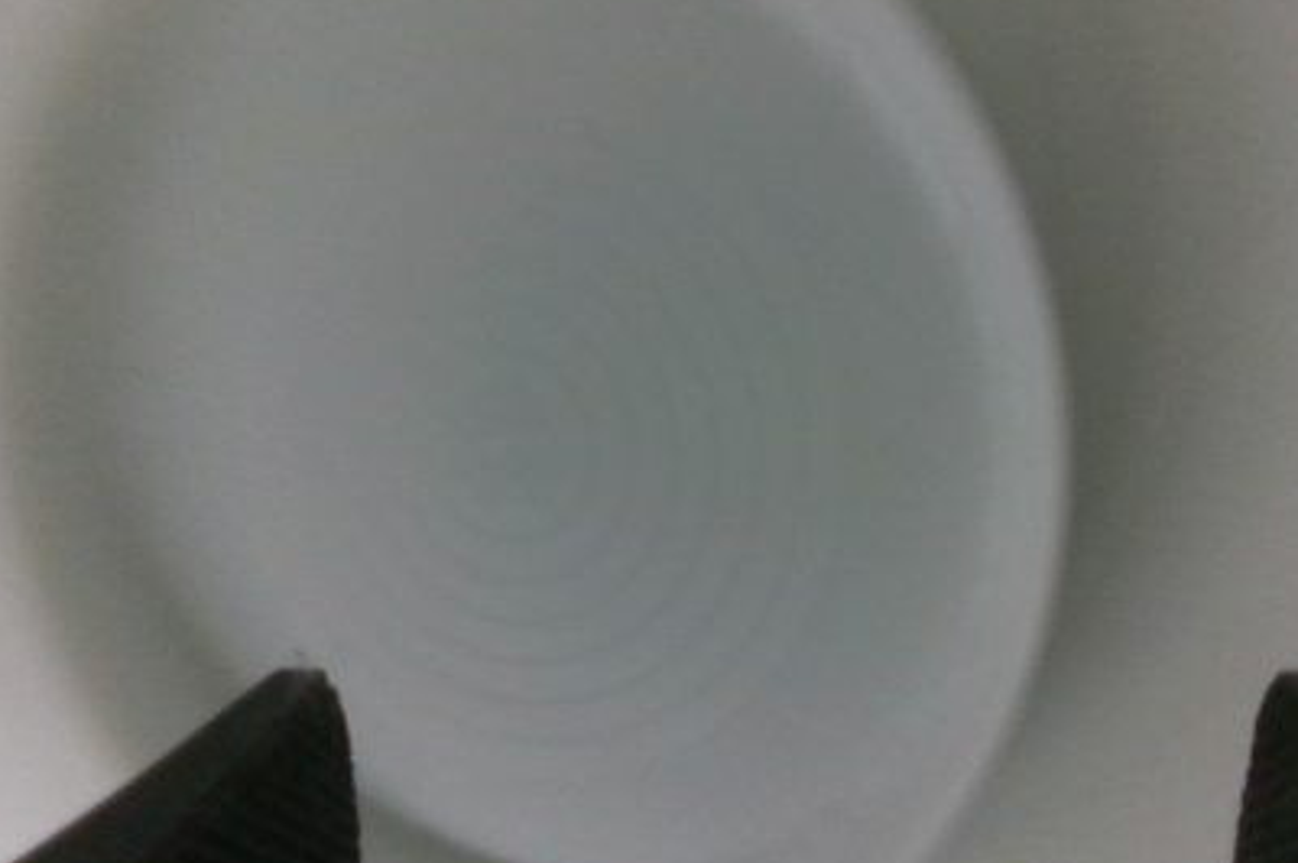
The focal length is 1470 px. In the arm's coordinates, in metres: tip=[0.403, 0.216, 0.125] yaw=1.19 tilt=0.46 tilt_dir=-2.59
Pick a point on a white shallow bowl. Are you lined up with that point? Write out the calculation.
White shallow bowl: pixel (537, 358)
Going straight down, the gripper lands at: (1043, 547)
Error right in the picture ≈ -0.086 m
Error up in the picture ≈ 0.027 m
Picture right, in the arm's axes = (cos(yaw), sin(yaw)) = (cos(1.19), sin(1.19)) = (0.372, 0.928)
Picture up, in the arm's axes = (-sin(yaw), cos(yaw)) = (-0.928, 0.372)
Move = error right · picture right + error up · picture up = -0.086 · (0.372, 0.928) + 0.027 · (-0.928, 0.372) = (-0.057, -0.070) m
Target = tip + move = (0.403, 0.216) + (-0.057, -0.070) = (0.346, 0.146) m
Distance to move = √((-0.057)² + (-0.070)²) = 0.090 m
Lined up (within 0.02 m)? 0.090 ≥ 0.02, so no
